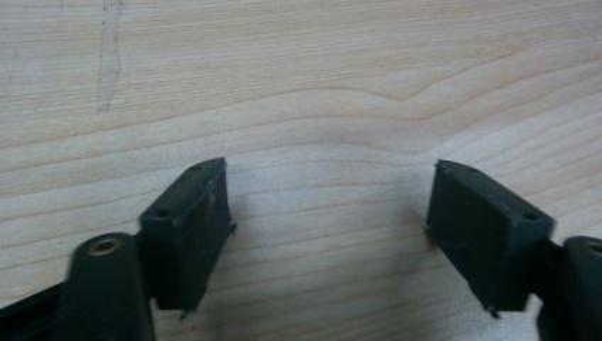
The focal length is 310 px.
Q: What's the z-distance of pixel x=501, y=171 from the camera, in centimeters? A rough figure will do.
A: Looks like 11 centimeters.
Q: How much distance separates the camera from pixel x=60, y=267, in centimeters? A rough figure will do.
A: Close to 9 centimeters.
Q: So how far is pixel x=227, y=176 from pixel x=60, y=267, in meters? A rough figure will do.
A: Somewhere around 0.06 meters.
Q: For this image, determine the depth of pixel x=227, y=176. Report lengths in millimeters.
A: It's roughly 108 millimeters from the lens.
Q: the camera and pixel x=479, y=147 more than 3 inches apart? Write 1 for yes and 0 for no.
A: 1
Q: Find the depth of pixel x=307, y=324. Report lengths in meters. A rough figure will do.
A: That's 0.09 meters.
